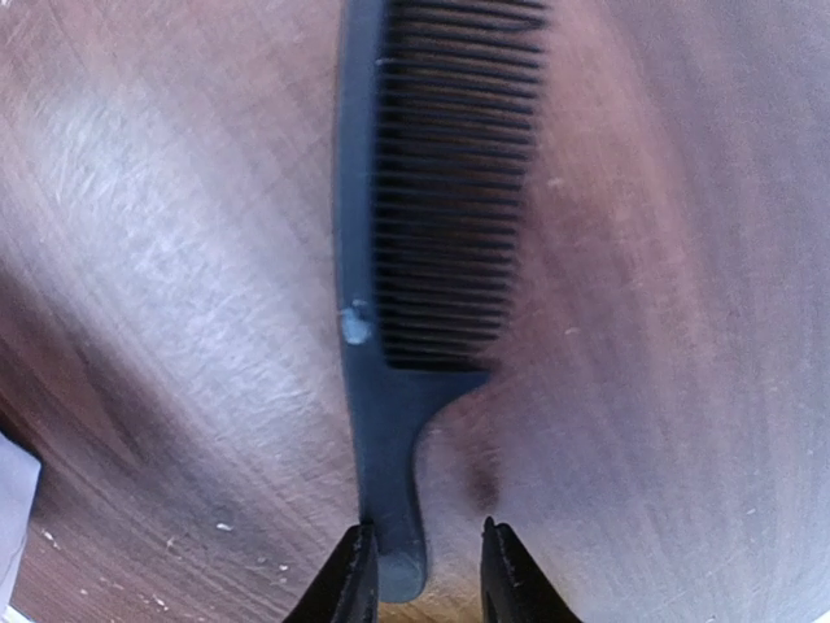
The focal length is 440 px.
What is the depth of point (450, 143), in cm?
6.1
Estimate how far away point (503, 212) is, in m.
0.066
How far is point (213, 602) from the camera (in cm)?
11.8
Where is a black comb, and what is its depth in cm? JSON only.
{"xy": [438, 77], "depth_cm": 5.6}
